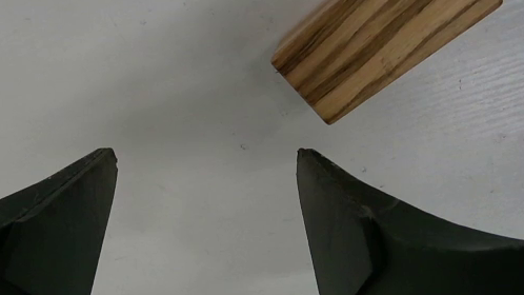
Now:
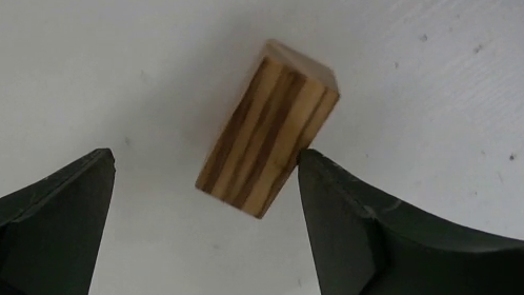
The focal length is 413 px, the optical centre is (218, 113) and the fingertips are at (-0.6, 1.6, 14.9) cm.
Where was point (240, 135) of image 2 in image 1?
[355, 14]
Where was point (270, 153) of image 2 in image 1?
[383, 47]
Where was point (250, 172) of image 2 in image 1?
[348, 63]
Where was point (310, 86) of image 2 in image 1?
out of view
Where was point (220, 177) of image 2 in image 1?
[308, 58]
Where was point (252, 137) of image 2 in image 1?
[370, 20]
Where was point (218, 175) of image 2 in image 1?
[307, 55]
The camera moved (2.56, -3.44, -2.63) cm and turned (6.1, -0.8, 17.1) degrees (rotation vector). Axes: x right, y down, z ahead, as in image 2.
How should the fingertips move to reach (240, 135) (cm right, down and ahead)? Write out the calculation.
Match in image 1: (355, 14)
Lens distortion: small
Corrected for the turn = (355, 14) rotated by (-6.1, 0.8, -17.1) degrees = (330, 23)
Parallax in y = 23 - 135 = -112 px
Pixels from centre = 23 - 113 = -90 px
Depth = (focal length × move down - pixels from centre × move ahead) / parallax = (413 × (-3.44) - (-90) × (-2.63)) / (-112) = (-1420.72 - 236.7) / (-112) = -1657.42 / (-112) = 14.8 cm
Right of the camera = (x - centre x) × depth / focal length = (240 - 218) × 14.8 / 413 = 0.8 cm
Down from the camera = (y - centre y) × depth / focal length = (135 - 113) × 14.8 / 413 = 0.8 cm
Offset = (right, down, depth) - fingertips = (0.8, 0.8, 14.8) - (-0.6, 1.6, 14.9) = (1.4, -0.8, -0.1) cm
Would the fingertips close on that exact spot? maybe
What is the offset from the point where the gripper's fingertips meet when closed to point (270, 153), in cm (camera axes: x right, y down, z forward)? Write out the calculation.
Match in image 1: (383, 47)
Lens distortion: small
Corrected for the turn = (383, 47) rotated by (-6.1, 0.8, -17.1) degrees = (367, 45)
Parallax in y = 45 - 153 = -108 px
Pixels from centre = 45 - 113 = -68 px
Depth = (focal length × move down - pixels from centre × move ahead) / parallax = (413 × (-3.44) - (-68) × (-2.63)) / (-108) = (-1420.72 - 178.84) / (-108) = -1599.56 / (-108) = 14.8 cm
Right of the camera = (x - centre x) × depth / focal length = (270 - 218) × 14.8 / 413 = 1.9 cm
Down from the camera = (y - centre y) × depth / focal length = (153 - 113) × 14.8 / 413 = 1.4 cm
Offset = (right, down, depth) - fingertips = (1.9, 1.4, 14.8) - (-0.6, 1.6, 14.9) = (2.5, -0.2, -0.1) cm
Would the fingertips close on that exact spot? maybe
